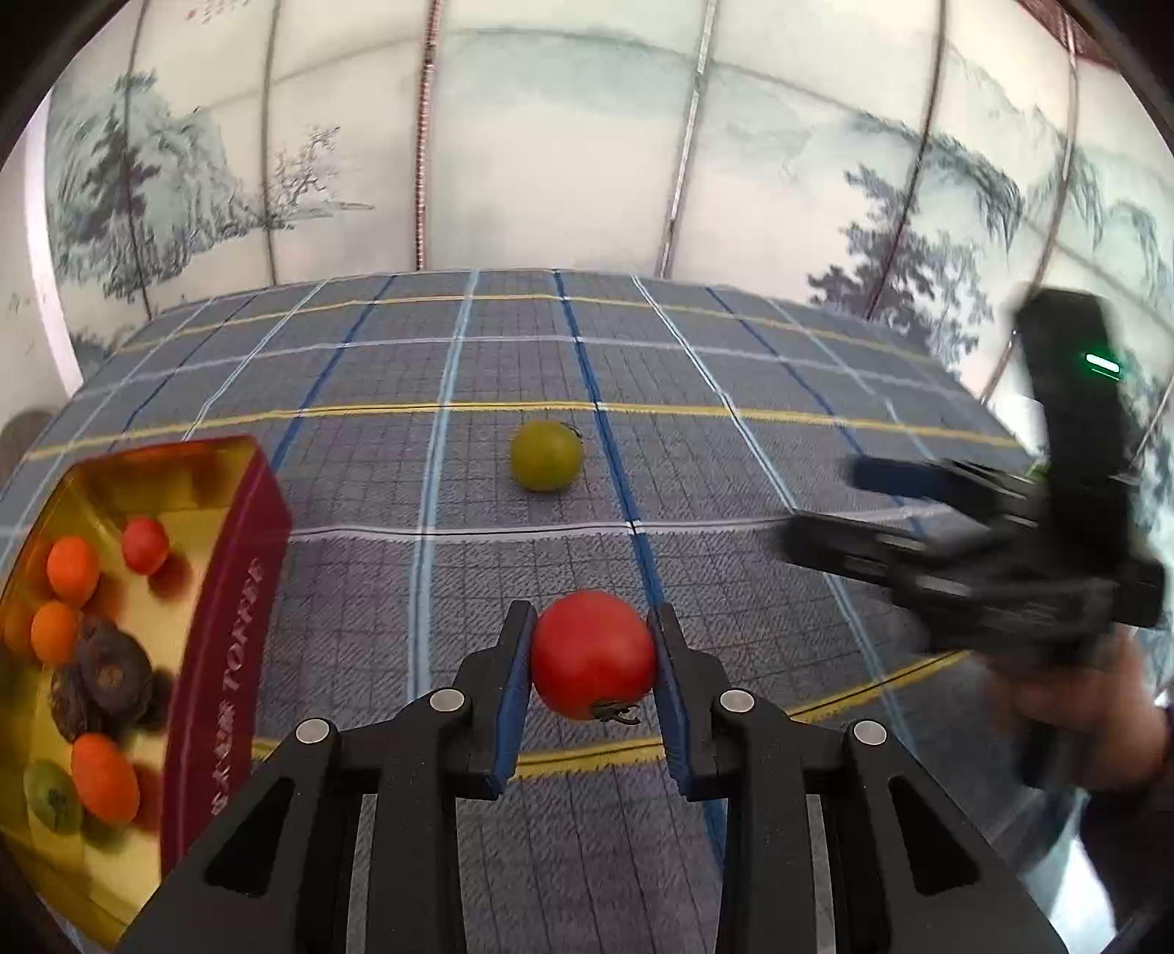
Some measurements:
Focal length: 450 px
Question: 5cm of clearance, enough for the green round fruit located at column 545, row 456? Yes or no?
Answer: yes

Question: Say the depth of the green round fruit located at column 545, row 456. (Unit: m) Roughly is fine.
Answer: 0.22m

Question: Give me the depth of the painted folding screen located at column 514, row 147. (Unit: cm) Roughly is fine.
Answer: 64cm

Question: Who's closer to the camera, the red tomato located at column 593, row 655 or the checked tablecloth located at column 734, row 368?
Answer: the red tomato

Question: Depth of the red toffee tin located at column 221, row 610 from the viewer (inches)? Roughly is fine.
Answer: 5in

